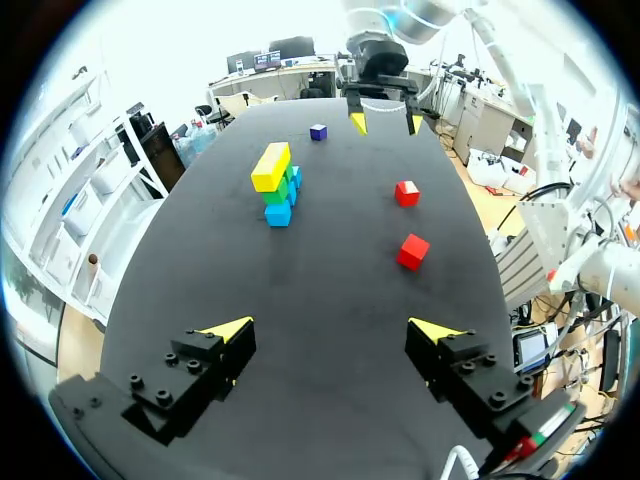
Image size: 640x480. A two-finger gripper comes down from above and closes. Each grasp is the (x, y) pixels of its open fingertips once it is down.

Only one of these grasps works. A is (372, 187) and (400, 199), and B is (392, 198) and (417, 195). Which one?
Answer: B

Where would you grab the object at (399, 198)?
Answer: [[390, 191], [419, 204]]

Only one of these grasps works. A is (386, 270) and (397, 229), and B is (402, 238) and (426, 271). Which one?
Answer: B

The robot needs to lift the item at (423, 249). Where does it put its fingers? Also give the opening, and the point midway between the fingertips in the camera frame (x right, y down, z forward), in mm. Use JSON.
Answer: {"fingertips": [[395, 246], [427, 265]], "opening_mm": 52, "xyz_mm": [110, 15, 270]}

